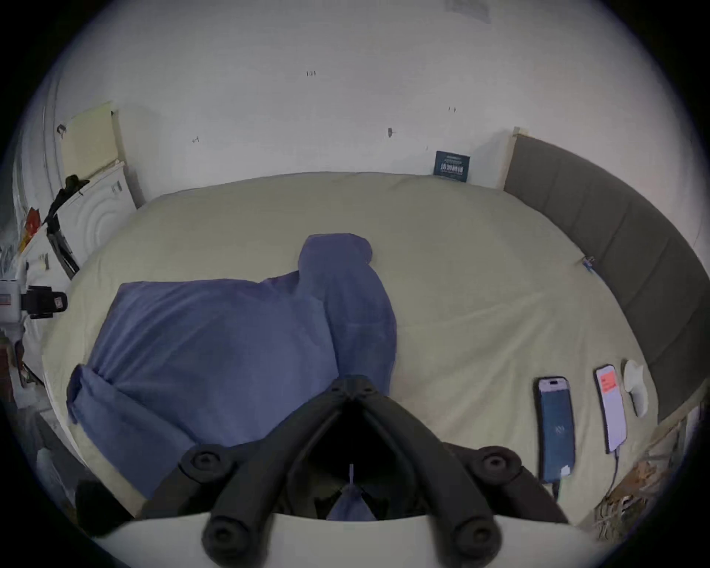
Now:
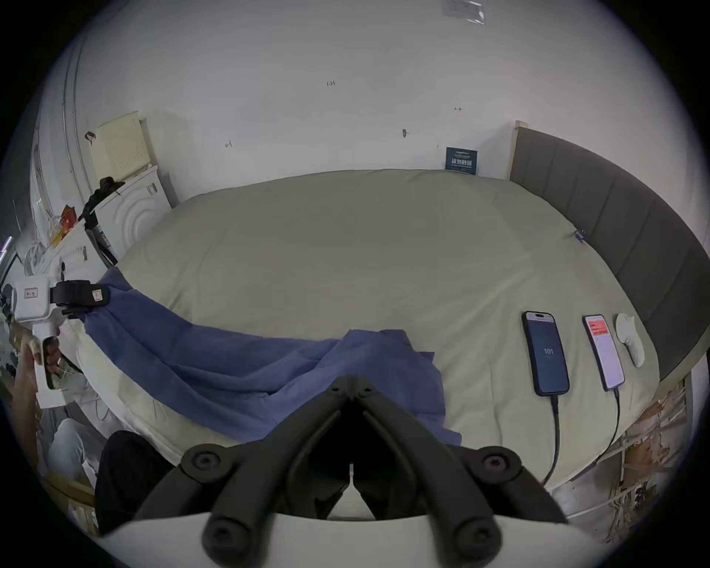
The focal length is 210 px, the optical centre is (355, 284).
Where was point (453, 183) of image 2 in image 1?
[444, 192]
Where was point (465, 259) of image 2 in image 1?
[465, 301]
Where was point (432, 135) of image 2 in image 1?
[420, 137]
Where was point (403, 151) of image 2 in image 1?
[388, 153]
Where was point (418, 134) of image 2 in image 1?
[404, 135]
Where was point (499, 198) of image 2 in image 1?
[497, 213]
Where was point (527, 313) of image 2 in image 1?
[540, 380]
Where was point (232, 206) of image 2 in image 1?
[190, 212]
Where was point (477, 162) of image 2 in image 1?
[469, 168]
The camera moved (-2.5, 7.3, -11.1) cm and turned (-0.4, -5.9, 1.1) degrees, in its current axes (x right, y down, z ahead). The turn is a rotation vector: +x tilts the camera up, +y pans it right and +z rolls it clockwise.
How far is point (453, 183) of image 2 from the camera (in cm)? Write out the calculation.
Match in image 1: (444, 192)
Lens distortion: too large to triangulate
Depth: about 73.0 cm
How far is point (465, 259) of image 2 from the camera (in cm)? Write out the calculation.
Match in image 1: (465, 301)
Lens distortion: too large to triangulate
Depth: about 39.0 cm
